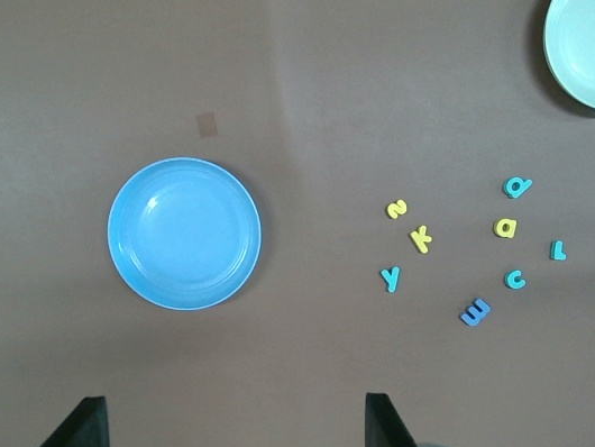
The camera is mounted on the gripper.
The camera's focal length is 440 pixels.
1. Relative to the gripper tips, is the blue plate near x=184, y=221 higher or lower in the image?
higher
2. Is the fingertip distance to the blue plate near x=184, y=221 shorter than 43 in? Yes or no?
yes
